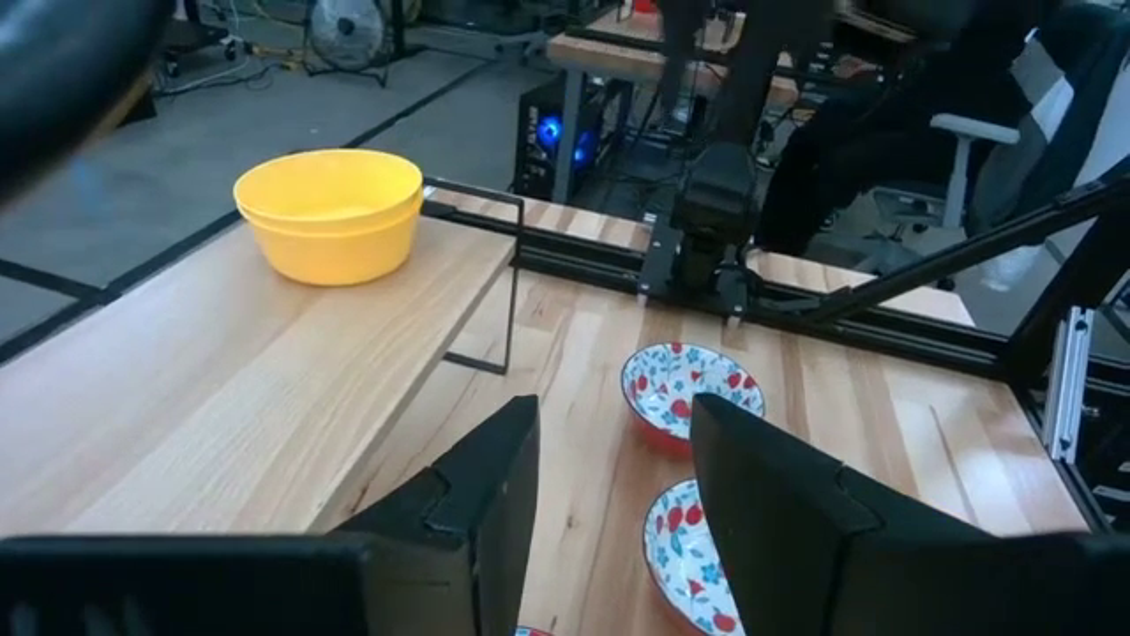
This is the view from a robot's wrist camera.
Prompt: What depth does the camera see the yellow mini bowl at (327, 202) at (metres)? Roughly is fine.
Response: 0.40 metres

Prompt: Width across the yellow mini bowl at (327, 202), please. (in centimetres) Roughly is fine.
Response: 10 centimetres

